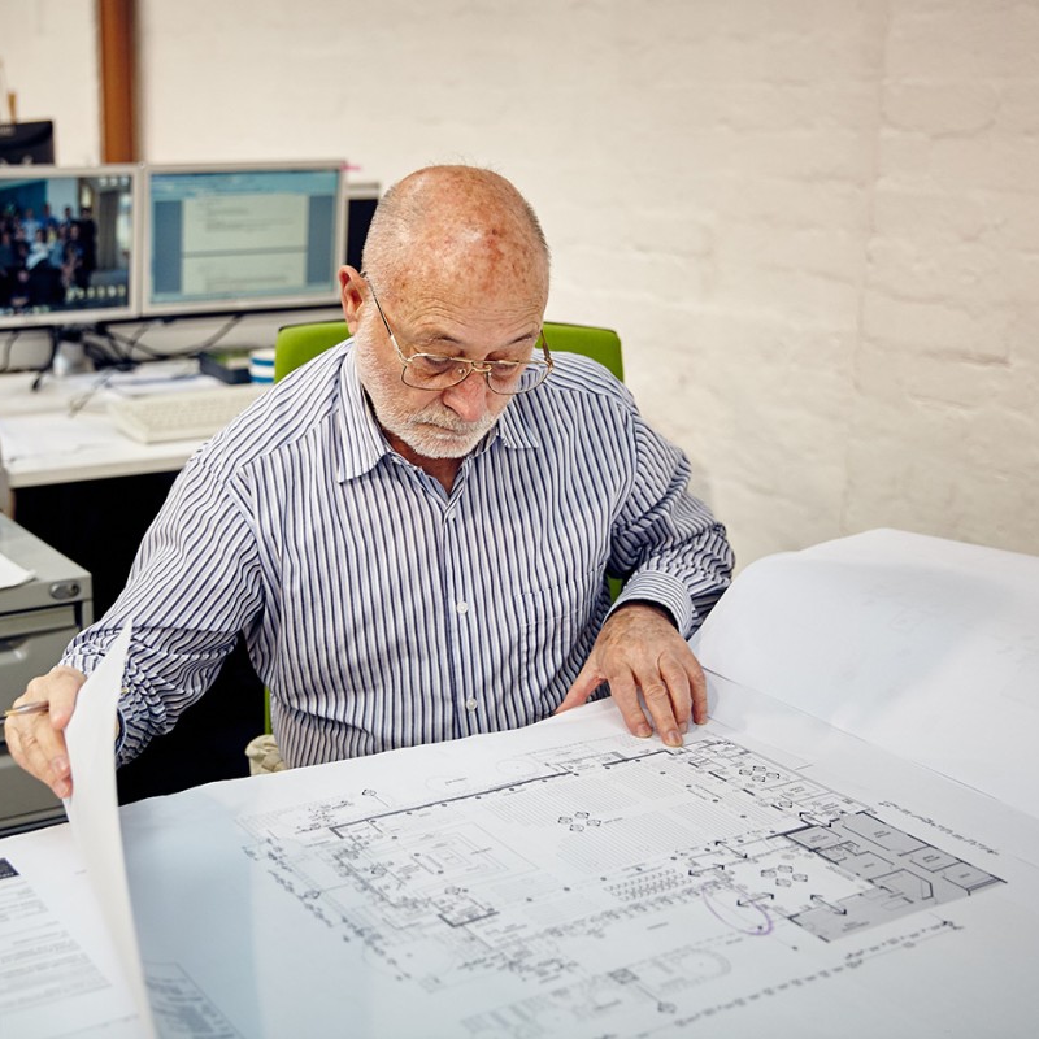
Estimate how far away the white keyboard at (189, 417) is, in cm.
258.0
